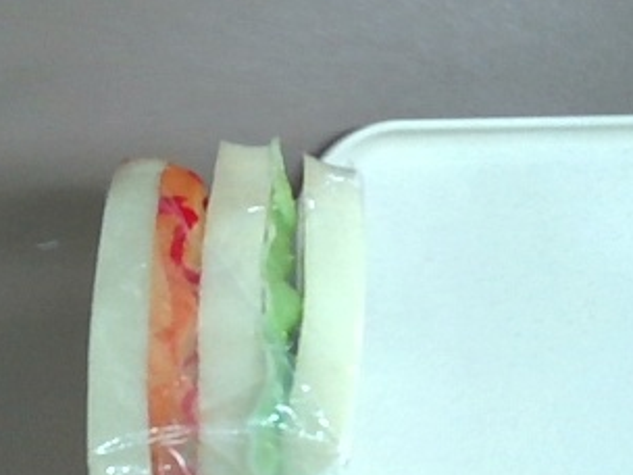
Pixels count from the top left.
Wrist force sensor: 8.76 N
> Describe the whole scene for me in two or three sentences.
A layered sandwich in clear plastic wrap, with pale bread and orange-red and green fillings, is at the lower left. It sits against the edge of a white, round-cornered tray or board. The surface behind them is plain grey.
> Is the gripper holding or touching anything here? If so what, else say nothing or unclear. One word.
Unclear
> Estimate how far from the lens point (292, 332) is. [centimeters] Number only.
13.4
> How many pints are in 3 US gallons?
There are 24 US pints in 3 US gallons.
> the depth at point (26, 209) in centimeters? Number only.
27.5
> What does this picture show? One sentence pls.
It shows a plastic-wrapped sandwich with colourful fillings beside a white tray-like object on a grey surface.
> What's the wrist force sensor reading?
The wrist force sensor reads 8.76 N.
> How far back from the lens is point (100, 405) in centimeters? Number only.
12.4
